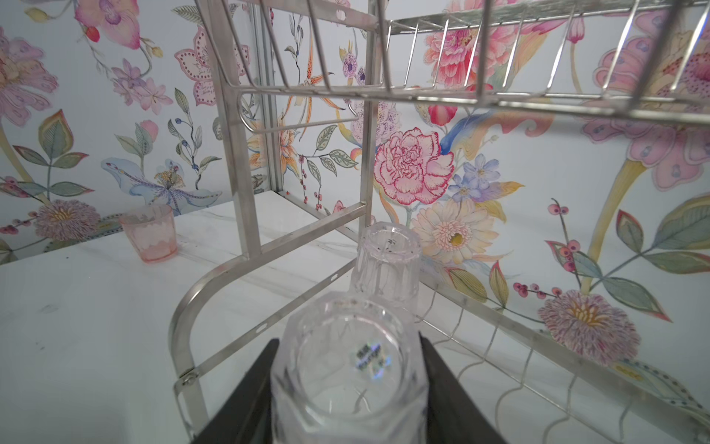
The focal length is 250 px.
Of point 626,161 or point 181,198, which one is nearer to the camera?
point 626,161

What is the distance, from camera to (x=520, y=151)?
32.5 centimetres

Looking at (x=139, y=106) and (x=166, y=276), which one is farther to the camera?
(x=139, y=106)

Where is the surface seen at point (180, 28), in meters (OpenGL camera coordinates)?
(-0.351, 0.362, -0.528)

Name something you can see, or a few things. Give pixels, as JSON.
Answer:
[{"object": "clear cup", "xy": [350, 369]}]

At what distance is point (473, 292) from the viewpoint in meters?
0.41

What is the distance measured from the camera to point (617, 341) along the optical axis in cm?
29.9

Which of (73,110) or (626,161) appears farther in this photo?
(73,110)

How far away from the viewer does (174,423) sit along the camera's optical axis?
0.24 metres

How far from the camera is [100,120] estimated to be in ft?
1.61

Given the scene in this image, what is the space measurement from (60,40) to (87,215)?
0.30m

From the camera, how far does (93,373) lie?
27.4 centimetres

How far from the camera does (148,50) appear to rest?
50.6cm

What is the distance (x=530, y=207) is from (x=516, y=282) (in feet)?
0.35

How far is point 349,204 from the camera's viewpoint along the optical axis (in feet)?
1.92

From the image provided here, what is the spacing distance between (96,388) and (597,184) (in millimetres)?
584

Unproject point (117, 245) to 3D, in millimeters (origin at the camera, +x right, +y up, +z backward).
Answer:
(-439, -63, -477)

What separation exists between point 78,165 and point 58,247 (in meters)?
0.17
